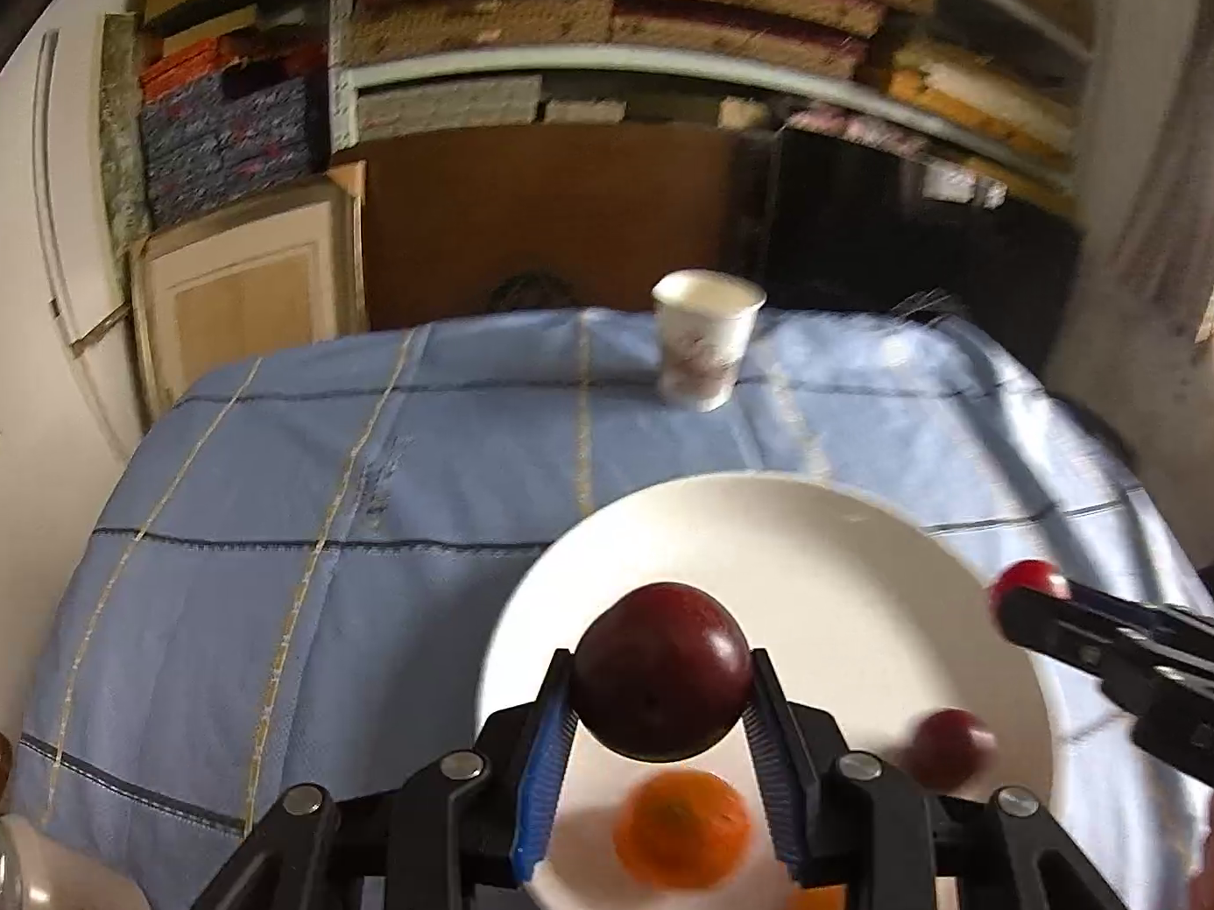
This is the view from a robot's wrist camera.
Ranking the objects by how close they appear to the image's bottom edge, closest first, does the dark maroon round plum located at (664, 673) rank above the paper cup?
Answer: yes
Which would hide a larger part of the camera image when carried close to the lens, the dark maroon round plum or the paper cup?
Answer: the paper cup
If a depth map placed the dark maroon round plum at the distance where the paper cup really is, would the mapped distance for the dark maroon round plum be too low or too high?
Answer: too high
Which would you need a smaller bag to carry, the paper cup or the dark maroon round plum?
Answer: the dark maroon round plum
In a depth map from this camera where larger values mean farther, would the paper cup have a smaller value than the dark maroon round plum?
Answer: no
